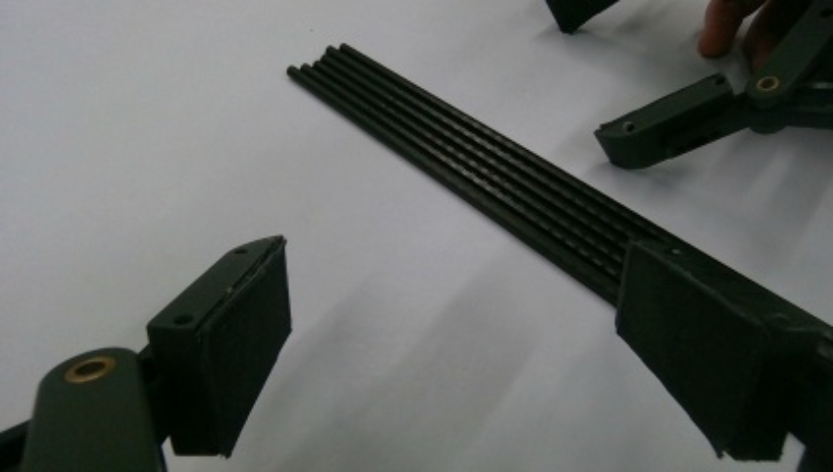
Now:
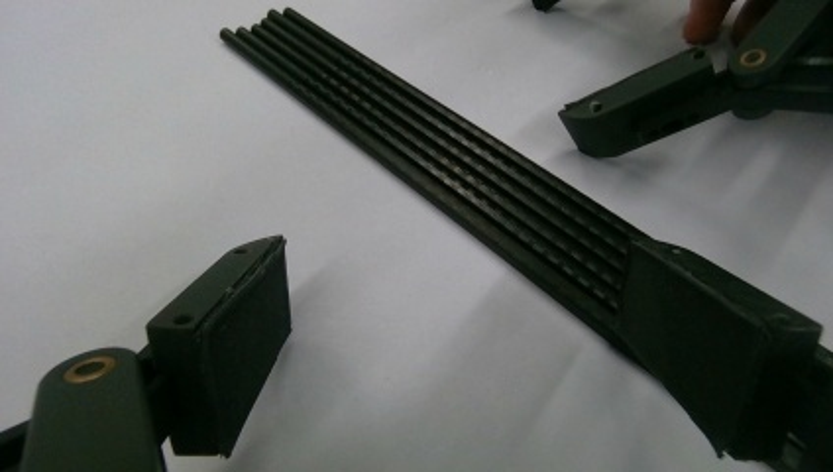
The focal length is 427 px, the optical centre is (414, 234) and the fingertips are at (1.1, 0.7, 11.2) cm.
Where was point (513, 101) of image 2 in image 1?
[549, 120]
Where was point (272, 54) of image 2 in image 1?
[333, 87]
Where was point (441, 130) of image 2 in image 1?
[488, 150]
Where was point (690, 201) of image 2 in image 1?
[713, 205]
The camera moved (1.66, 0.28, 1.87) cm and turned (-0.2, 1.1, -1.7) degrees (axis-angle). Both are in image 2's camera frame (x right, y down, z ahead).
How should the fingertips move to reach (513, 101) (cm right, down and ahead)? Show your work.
Same point in image 1: (549, 120)
Lens distortion: small
With the camera's turn undone = (549, 120) rotated by (0.2, -1.1, 1.7) degrees = (543, 123)
Shift in x = 543 − 513 = 30 px
Pixels from centre = 543 − 414 = 129 px
Depth = (focal length × move right − pixels from centre × move ahead) ÷ shift = (427 × 1.66 − 129 × 1.87) ÷ 30 = (708.82 − 241.23) ÷ 30 = 467.59 ÷ 30 = 15.6 cm
Right of the camera = (x − centre x) × depth ÷ focal length = (513 − 414) × 15.6 ÷ 427 = 3.6 cm
Down from the camera = (y − centre y) × depth ÷ focal length = (101 − 234) × 15.6 ÷ 427 = -4.9 cm
From the fingertips = (right, down, depth) − fingertips = (3.6, -4.9, 15.6) − (1.1, 0.7, 11.2) = (2.5, -5.6, 4.4) cm
Between the fingers? no
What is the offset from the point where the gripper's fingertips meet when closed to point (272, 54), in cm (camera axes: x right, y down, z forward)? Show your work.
Same point in image 1: (333, 87)
Lens distortion: small
With the camera's turn undone = (333, 87) rotated by (0.2, -1.1, 1.7) degrees = (329, 82)
Shift in x = 329 − 272 = 57 px
Pixels from centre = 329 − 414 = -85 px
Depth = (focal length × move right − pixels from centre × move ahead) ÷ shift = (427 × 1.66 − (-85) × 1.87) ÷ 57 = (708.82 − (-158.95)) ÷ 57 = 867.77 ÷ 57 = 15.2 cm
Right of the camera = (x − centre x) × depth ÷ focal length = (272 − 414) × 15.2 ÷ 427 = -5.1 cm
Down from the camera = (y − centre y) × depth ÷ focal length = (54 − 234) × 15.2 ÷ 427 = -6.4 cm
From the fingertips = (right, down, depth) − fingertips = (-5.1, -6.4, 15.2) − (1.1, 0.7, 11.2) = (-6.2, -7.1, 4.0) cm
Between the fingers? no
